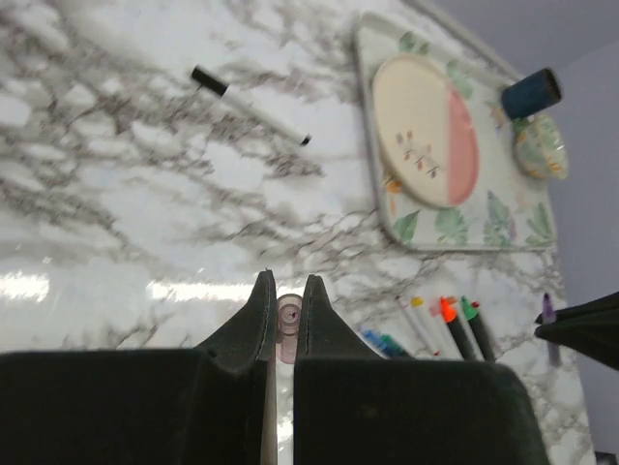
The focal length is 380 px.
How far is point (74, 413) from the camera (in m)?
0.031
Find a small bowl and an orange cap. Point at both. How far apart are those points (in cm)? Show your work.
Small bowl: pixel (540, 152), depth ~ 60.5 cm
Orange cap: pixel (448, 310), depth ~ 44.5 cm
Difference across the image ~ 30.4 cm
Depth difference = 60.5 - 44.5 = 16.0 cm
Distance = sqrt(difference across the image**2 + depth difference**2) = sqrt(30.4**2 + 16.0**2) = 34.4 cm
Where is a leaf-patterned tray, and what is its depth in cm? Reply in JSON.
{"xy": [506, 215], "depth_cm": 59.7}
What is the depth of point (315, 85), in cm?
41.1
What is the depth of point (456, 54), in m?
0.589
